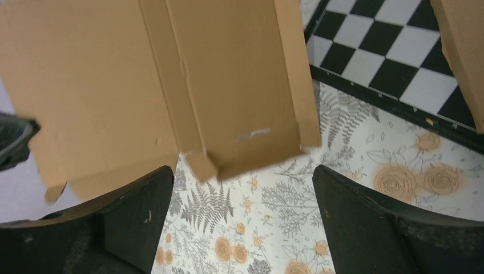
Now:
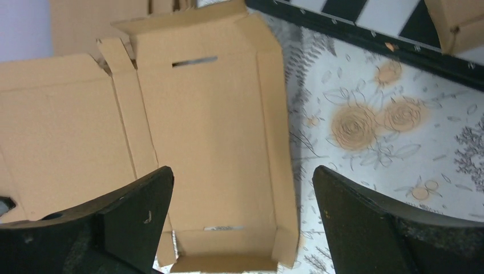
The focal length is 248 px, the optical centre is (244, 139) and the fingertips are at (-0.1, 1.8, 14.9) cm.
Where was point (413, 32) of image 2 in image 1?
[451, 112]
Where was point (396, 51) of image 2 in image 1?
[435, 125]
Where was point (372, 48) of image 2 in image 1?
[414, 121]
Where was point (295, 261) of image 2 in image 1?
out of view
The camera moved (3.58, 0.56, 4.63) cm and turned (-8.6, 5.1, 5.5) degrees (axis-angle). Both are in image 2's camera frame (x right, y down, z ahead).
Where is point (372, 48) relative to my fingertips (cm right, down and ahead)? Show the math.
Same point in image 1: (414, 121)
Lens distortion: small
Corrected for the turn = (414, 121) rotated by (8.6, -5.1, -5.5) degrees = (383, 70)
Shift in y = 70 − 48 = 22 px
Pixels from centre = 70 − 139 = -69 px
Depth = (focal length × move down − pixels from centre × move ahead) ÷ shift = (248 × 0.56 − (-69) × 4.63) ÷ 22 = (138.88 − (-319.47)) ÷ 22 = 458.35 ÷ 22 = 20.8 cm
Right of the camera ≈ 10.9 cm
Down from the camera ≈ -7.7 cm
From the fingertips = (right, down, depth) − fingertips = (10.9, -7.7, 20.8) − (-0.1, 1.8, 14.9) = (11.0, -9.5, 5.9) cm
Is that point where the fingertips would close? no
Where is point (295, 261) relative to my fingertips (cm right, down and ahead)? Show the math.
Same point in image 1: out of view, so can't triangulate
Estimated depth ≈ 27.7 cm
Right of the camera = (x − centre x) × depth ÷ focal length = (295 − 244) × 27.7 ÷ 248 = 5.7 cm
Down from the camera = (y − centre y) × depth ÷ focal length = (261 − 139) × 27.7 ÷ 248 = 13.6 cm
From the fingertips = (right, down, depth) − fingertips = (5.7, 13.6, 27.7) − (-0.1, 1.8, 14.9) = (5.8, 11.8, 12.8) cm
Is that point where the fingertips would close? no
